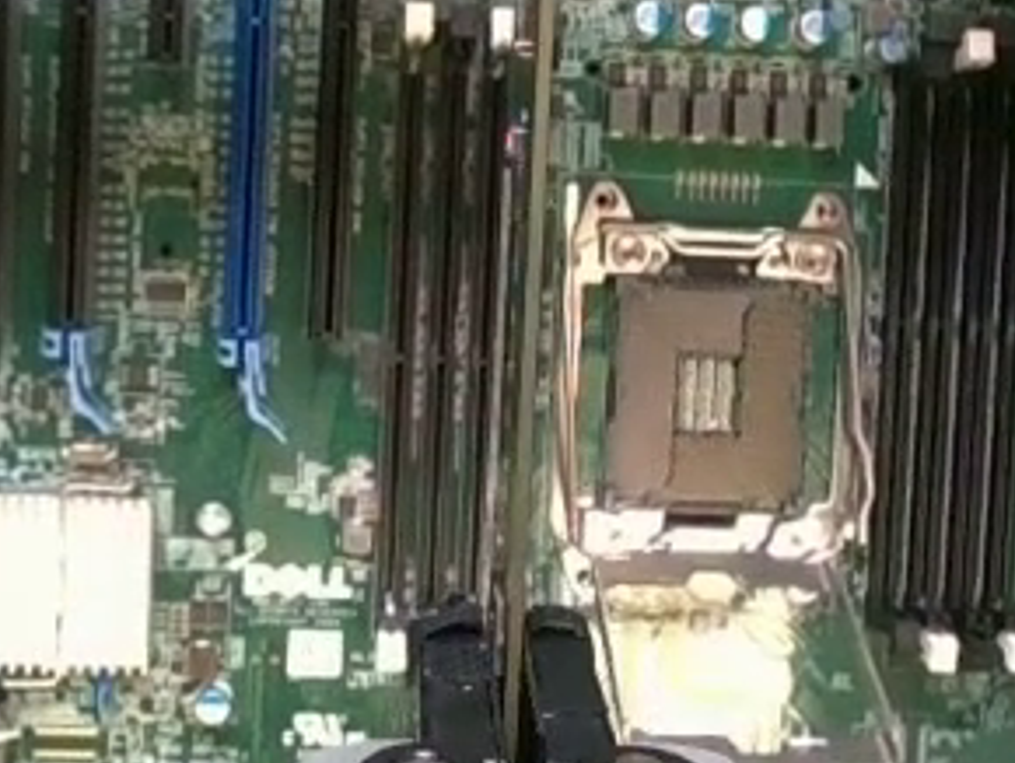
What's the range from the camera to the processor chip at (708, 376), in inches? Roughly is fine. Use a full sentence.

The processor chip at (708, 376) sits 13 in from the camera.

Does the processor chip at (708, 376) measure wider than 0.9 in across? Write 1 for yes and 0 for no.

1

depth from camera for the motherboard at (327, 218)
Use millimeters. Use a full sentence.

Relative to the camera, the motherboard at (327, 218) sits at a depth of 333 mm.

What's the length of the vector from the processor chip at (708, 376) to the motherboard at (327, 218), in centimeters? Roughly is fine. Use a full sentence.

The distance separating the processor chip at (708, 376) and the motherboard at (327, 218) is roughly 10 cm.

